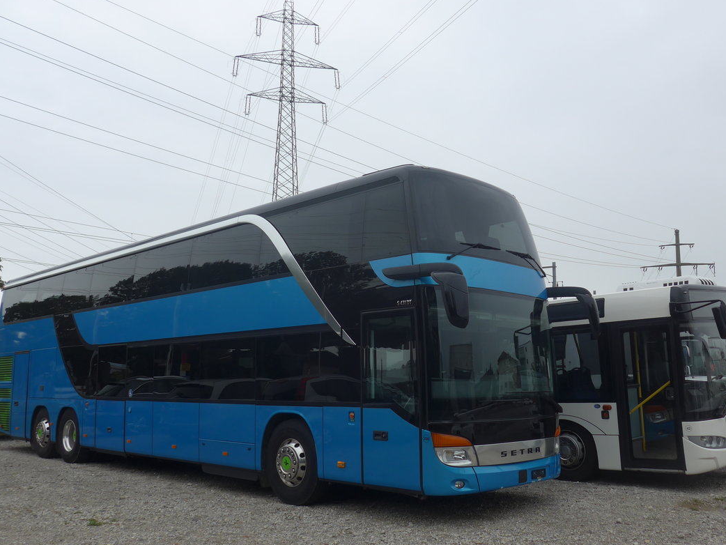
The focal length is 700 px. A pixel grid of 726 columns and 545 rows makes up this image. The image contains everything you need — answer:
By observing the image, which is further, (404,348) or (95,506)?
(95,506)

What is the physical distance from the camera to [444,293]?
23.2 feet

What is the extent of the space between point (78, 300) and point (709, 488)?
39.6ft

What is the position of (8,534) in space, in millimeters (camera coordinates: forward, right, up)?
(7487, -3783, -2804)

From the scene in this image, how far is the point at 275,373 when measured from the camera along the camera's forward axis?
951 cm

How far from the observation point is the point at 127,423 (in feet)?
41.6

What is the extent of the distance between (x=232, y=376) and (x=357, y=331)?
2.79 metres

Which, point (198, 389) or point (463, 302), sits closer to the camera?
point (463, 302)

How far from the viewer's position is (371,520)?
8087mm

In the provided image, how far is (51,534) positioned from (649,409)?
7.97 meters

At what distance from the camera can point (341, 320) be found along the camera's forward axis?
28.2 ft

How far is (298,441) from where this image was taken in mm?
9129

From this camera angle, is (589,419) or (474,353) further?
(589,419)

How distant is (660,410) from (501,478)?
11.5 feet

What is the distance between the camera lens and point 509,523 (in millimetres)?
7678

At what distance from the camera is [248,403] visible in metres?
9.93

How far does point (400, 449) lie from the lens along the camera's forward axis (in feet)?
25.4

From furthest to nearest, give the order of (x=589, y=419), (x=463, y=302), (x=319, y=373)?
(x=589, y=419), (x=319, y=373), (x=463, y=302)

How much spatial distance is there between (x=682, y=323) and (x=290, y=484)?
5.90 m

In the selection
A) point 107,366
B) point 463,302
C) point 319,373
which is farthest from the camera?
point 107,366

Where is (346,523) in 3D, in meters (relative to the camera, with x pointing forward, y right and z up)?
(7.91, -0.19, -2.87)

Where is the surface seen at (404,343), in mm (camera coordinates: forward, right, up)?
(7833, 469, -807)

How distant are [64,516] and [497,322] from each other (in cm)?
572
